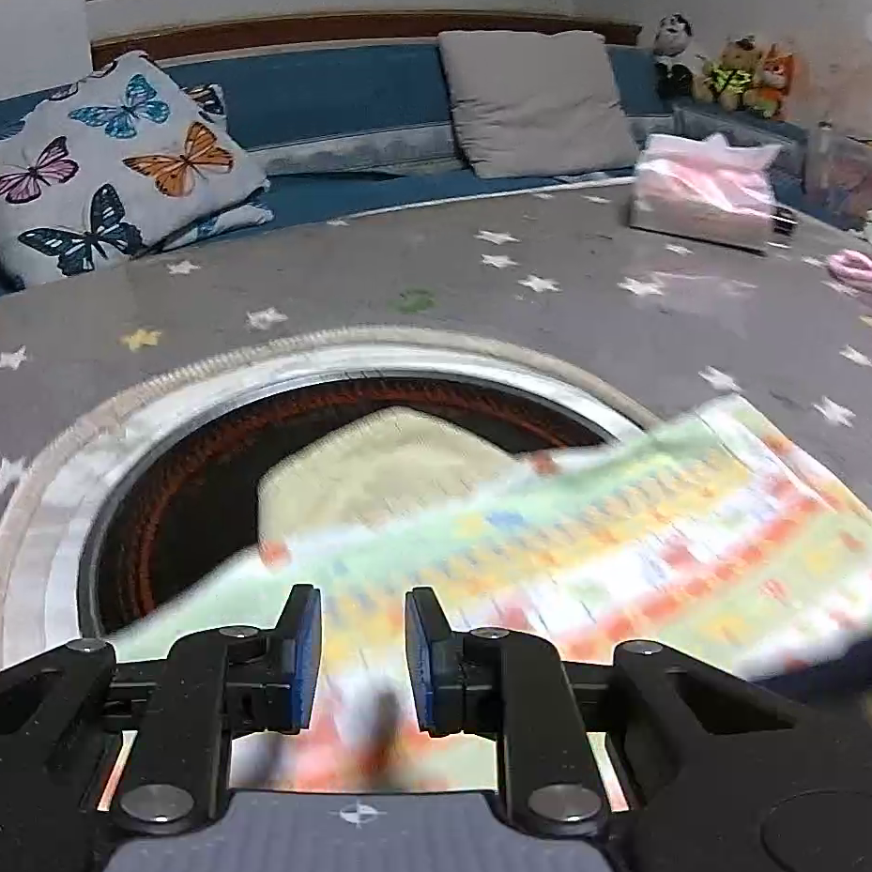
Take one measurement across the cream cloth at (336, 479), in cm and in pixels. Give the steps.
Actual span: about 10.2 cm
Endpoints: (258, 504), (478, 436)
Apparent span = sqrt((478 - 258)^2 + (504 - 436)^2) = 230 px
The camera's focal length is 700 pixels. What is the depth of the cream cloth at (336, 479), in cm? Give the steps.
Distance from the camera = focal length * actual span / apparent span = 700 * 10.2 / 230 = 31.0 cm
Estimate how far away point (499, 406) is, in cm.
33.7
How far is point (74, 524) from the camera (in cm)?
27.4
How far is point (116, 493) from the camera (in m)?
0.290
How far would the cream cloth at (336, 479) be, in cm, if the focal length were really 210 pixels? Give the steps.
Distance from the camera = focal length * actual span / apparent span = 210 * 10.2 / 230 = 9.3 cm
